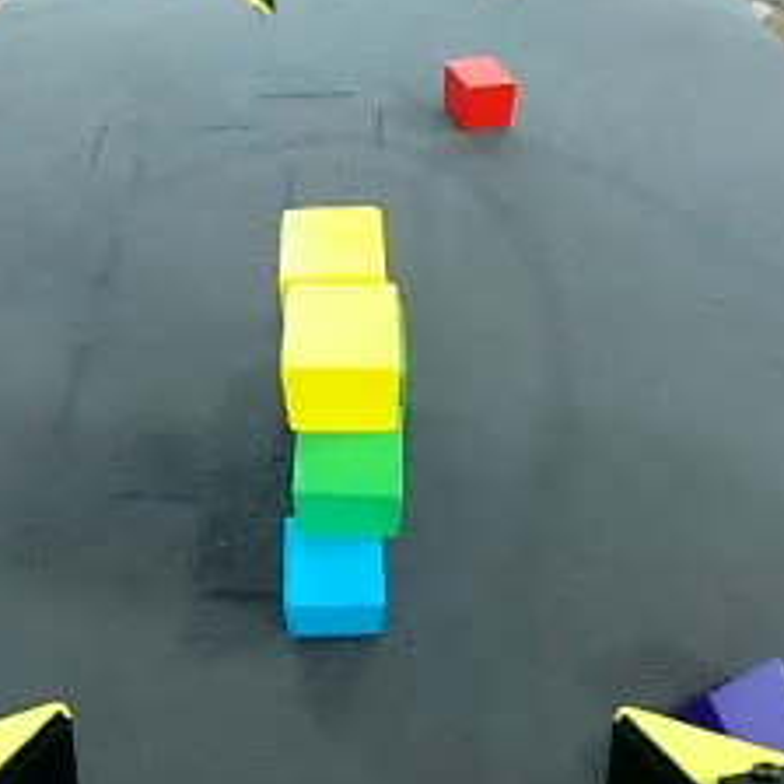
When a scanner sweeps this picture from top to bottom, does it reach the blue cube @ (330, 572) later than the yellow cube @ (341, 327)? Yes
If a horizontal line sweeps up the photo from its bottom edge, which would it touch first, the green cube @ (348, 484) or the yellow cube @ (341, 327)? The green cube
